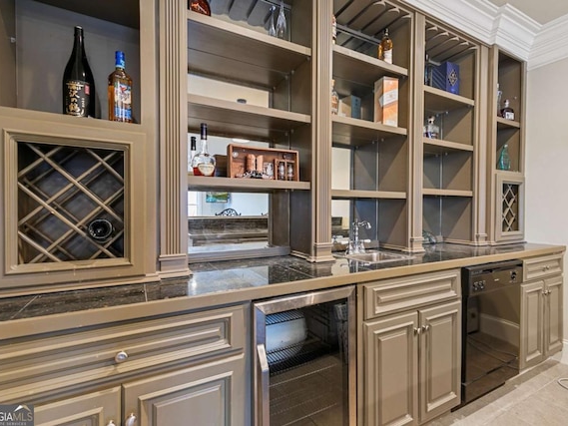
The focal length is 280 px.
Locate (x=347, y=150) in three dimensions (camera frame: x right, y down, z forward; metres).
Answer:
(0.51, -0.50, 2.22)

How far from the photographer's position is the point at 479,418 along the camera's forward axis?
1.65 metres

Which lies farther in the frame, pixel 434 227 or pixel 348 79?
pixel 434 227

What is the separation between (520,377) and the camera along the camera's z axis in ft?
6.74

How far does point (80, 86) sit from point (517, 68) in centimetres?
332

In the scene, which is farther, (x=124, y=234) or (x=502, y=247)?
(x=502, y=247)

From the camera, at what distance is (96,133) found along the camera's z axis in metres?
1.05

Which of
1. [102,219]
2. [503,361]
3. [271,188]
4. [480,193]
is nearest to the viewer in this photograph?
[102,219]

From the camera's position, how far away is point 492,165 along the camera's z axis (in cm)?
222

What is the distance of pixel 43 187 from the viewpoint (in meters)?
1.14

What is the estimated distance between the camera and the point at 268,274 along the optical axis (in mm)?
1277

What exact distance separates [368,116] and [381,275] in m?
1.28

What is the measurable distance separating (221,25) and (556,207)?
289 centimetres

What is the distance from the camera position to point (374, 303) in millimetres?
1326

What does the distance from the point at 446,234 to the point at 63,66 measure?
9.09ft

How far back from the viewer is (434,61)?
2.36 metres

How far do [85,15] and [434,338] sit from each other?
7.64ft

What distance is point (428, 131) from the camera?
2.29 m

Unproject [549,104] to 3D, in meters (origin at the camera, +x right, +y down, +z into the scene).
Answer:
(2.28, -0.93, 2.36)

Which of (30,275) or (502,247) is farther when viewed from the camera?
(502,247)

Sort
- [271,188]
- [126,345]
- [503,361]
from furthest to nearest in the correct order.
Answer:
[503,361] > [271,188] > [126,345]

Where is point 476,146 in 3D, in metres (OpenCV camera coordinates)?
(1.52, -0.53, 2.19)

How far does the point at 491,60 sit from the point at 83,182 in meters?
2.89
